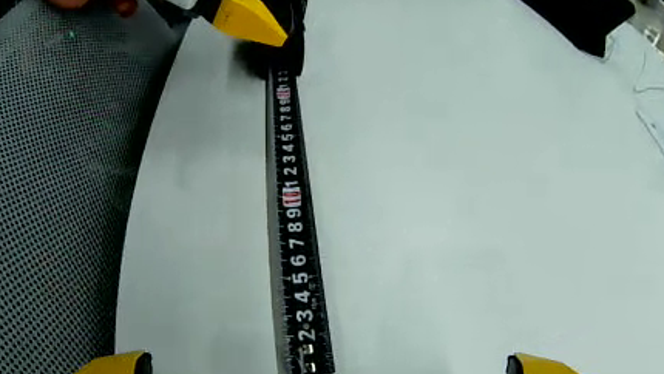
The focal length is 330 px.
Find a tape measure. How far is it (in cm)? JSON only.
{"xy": [303, 343], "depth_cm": 14.5}
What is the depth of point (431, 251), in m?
0.187
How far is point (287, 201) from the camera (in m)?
0.192
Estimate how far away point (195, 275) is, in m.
0.176
